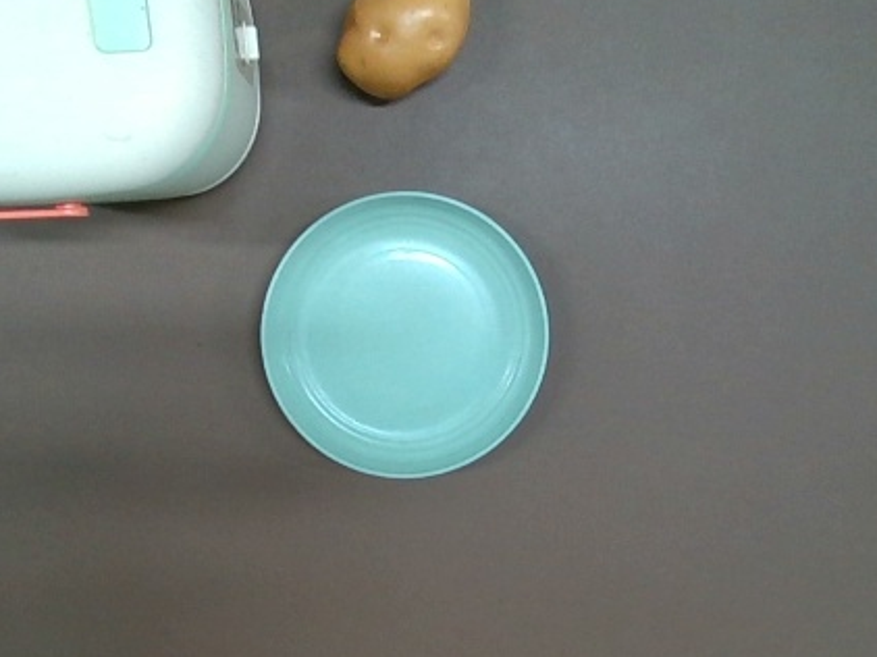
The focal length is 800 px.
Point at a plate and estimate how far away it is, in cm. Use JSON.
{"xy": [404, 333], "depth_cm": 56.6}
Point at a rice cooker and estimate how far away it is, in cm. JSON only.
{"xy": [25, 73], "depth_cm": 35.9}
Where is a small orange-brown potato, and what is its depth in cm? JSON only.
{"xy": [408, 21], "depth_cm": 47.3}
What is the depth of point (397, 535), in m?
0.61
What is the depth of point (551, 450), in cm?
59.6
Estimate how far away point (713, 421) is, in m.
0.59
